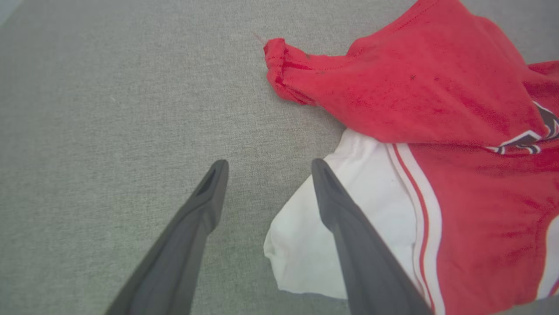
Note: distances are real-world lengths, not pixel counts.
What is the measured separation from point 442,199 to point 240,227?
0.475ft

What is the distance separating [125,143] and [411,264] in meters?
0.23

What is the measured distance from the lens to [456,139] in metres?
0.15

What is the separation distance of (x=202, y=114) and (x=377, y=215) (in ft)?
0.50

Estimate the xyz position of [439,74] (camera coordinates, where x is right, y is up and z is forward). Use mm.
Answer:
(116, 55, 148)

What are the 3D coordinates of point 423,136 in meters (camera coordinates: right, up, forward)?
(0.103, 0.011, 0.148)

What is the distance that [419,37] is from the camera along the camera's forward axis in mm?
161

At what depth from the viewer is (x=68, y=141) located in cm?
16.9

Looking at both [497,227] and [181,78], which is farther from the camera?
[181,78]

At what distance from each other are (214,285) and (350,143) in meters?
0.14

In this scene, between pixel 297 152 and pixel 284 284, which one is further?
pixel 297 152

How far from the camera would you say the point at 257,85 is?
19.0cm

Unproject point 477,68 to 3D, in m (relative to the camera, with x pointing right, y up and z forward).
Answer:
(0.147, 0.062, 0.150)

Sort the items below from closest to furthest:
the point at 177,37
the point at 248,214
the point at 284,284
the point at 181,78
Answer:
the point at 284,284, the point at 248,214, the point at 181,78, the point at 177,37

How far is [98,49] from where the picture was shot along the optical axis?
209 mm

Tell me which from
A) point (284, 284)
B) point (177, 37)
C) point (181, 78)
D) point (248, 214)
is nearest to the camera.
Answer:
point (284, 284)

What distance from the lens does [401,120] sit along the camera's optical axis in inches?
5.77

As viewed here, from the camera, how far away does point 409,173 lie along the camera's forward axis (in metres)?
0.16

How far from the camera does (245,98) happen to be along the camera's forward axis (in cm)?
18.4

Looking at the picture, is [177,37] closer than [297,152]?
No

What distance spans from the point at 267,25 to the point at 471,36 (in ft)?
0.59

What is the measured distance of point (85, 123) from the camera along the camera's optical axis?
0.17 meters

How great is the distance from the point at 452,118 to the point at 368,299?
149 millimetres
